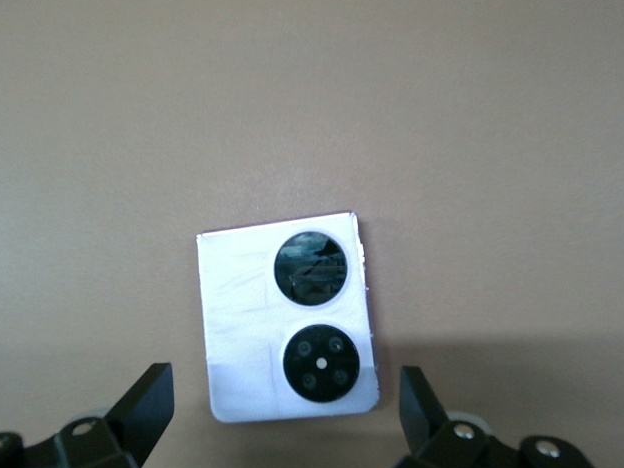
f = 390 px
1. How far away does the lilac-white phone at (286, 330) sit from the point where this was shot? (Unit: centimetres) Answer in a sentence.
The range from the camera to the lilac-white phone at (286, 330) is 16.5 cm.
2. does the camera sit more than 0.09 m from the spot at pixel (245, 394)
Yes
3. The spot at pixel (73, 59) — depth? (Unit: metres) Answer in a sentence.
From the viewpoint of this photo, the spot at pixel (73, 59) is 0.226 m away.
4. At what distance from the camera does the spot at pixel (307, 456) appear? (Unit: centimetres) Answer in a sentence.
Seen from the camera, the spot at pixel (307, 456) lies at a depth of 17.4 cm.
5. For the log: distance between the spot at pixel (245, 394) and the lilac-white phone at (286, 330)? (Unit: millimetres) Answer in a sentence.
The spot at pixel (245, 394) and the lilac-white phone at (286, 330) are 33 mm apart.
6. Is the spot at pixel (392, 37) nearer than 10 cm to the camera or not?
No
